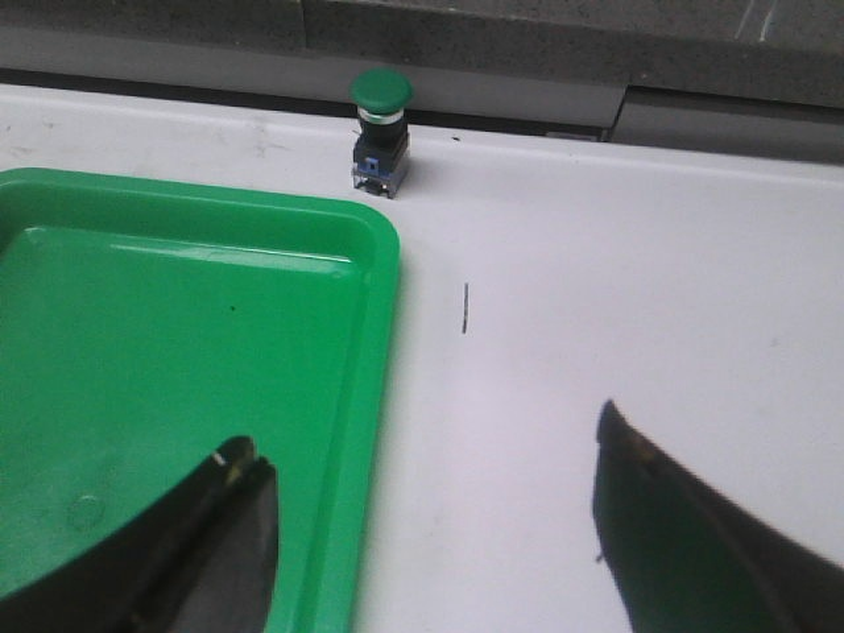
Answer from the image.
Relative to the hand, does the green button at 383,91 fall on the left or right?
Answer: left
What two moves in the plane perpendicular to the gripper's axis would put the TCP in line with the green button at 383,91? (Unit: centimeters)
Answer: 2.7 cm left, 5.1 cm up
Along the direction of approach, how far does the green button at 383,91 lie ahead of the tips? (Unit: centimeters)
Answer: 31.7 cm
